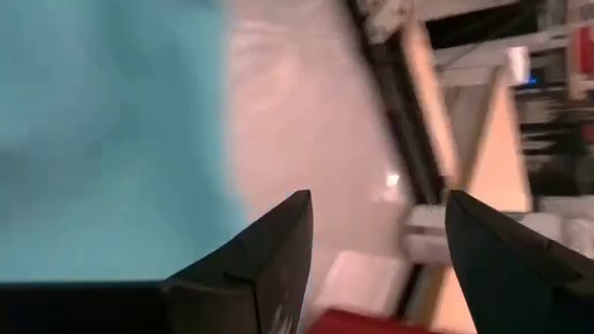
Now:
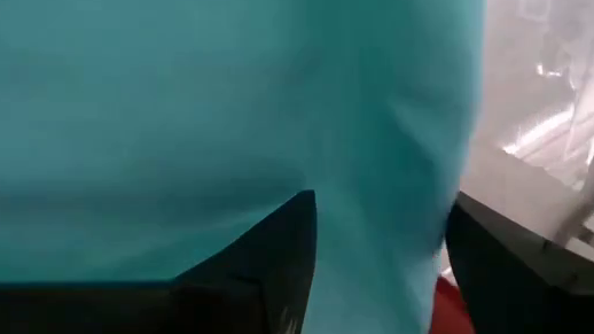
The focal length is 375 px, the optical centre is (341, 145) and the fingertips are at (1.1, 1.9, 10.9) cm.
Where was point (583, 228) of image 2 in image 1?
[413, 225]
